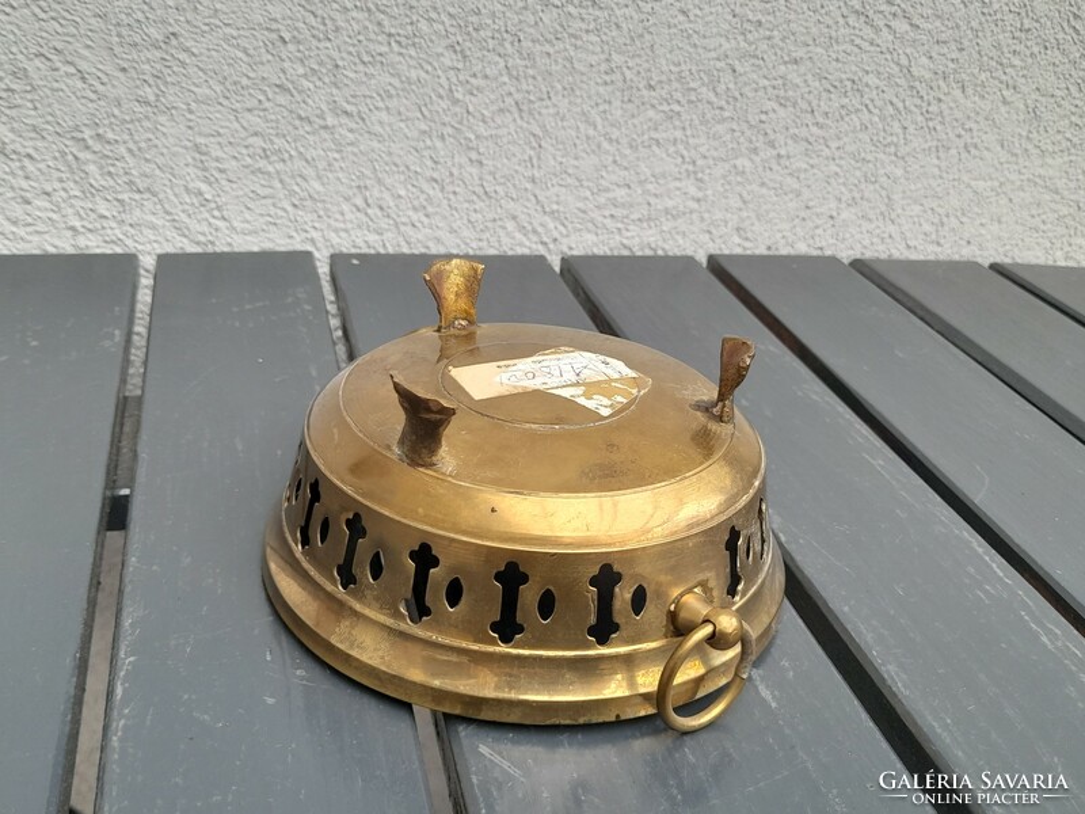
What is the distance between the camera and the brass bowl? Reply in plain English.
Looks like 50 cm.

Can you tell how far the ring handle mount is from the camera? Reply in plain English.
Its depth is about 50 cm.

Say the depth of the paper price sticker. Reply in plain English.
It's roughly 56 cm from the lens.

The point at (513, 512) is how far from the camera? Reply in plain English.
50 cm or so.

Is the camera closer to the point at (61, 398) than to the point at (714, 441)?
No.

